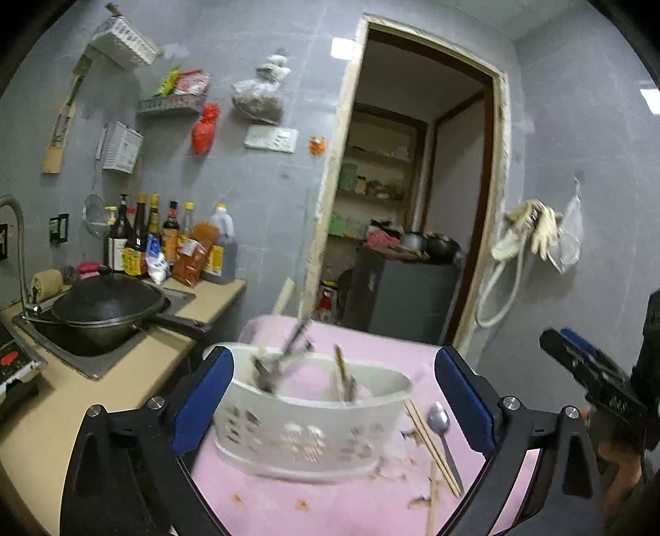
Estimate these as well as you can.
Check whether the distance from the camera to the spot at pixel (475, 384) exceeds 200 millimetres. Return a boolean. False
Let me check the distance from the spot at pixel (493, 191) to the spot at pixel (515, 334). 622 millimetres
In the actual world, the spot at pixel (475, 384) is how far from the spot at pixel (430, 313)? 1410 millimetres
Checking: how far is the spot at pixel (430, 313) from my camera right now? 1380 millimetres
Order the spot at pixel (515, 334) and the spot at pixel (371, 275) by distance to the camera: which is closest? The spot at pixel (515, 334)
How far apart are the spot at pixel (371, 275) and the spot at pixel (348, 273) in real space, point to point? 475 millimetres
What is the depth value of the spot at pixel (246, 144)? 746 millimetres
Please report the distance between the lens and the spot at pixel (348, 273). 1871 millimetres
